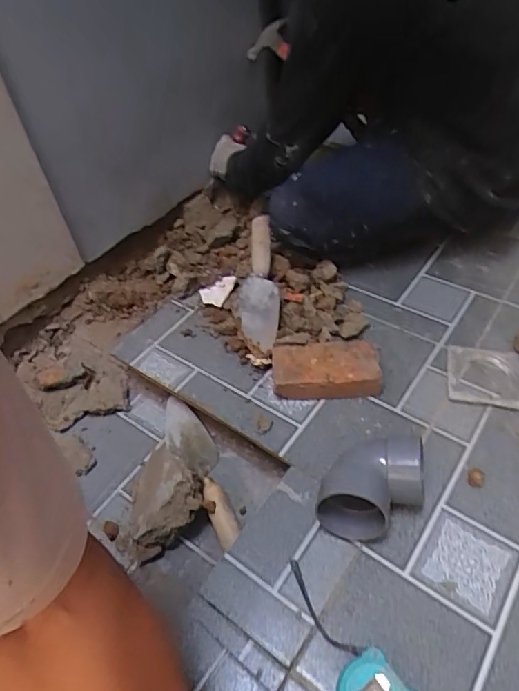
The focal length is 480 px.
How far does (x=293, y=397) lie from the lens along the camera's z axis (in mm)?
704

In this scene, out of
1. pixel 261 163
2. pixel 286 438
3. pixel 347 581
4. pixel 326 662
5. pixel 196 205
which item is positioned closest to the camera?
pixel 326 662

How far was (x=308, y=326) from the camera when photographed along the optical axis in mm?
745

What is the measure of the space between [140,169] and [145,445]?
756 millimetres

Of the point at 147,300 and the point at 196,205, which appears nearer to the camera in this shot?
the point at 147,300

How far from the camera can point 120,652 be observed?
291 millimetres

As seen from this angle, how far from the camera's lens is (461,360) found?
2.413 feet

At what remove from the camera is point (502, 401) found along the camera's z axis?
680 millimetres

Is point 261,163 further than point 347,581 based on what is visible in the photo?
Yes

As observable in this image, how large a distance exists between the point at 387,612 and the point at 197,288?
58.6 cm

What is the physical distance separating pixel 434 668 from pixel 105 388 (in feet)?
2.034

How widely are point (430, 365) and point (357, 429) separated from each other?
16.6 cm

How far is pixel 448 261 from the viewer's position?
91.6 cm

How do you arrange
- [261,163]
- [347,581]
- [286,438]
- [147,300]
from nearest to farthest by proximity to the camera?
[347,581]
[286,438]
[261,163]
[147,300]

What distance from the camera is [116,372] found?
0.884 meters

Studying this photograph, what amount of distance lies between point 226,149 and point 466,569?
3.070 feet

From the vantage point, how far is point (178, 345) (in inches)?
31.93

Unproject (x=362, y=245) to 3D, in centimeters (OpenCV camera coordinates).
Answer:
(17.9, -17.3, 83.3)

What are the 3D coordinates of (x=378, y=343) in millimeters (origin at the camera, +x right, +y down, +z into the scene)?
(188, -3, 758)

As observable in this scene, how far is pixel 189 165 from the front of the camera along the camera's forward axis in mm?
1178

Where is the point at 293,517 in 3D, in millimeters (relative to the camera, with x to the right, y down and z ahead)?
(42, 211, 588)

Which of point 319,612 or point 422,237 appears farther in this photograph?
point 422,237

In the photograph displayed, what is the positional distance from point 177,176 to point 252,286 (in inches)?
22.80
